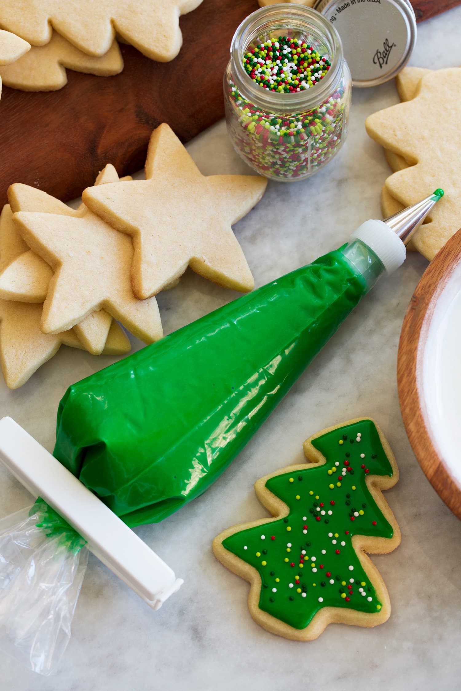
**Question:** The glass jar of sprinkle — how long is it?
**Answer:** Probably 2.9 inches.

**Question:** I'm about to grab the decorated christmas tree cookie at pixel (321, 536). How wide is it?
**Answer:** Roughly 2.6 inches.

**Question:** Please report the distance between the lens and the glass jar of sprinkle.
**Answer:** It's 15.6 inches away.

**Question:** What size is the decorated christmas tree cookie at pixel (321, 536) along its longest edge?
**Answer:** Looks like 3.8 inches.

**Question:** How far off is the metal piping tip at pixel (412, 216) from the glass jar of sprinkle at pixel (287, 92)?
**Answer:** It comes to 2.9 inches.

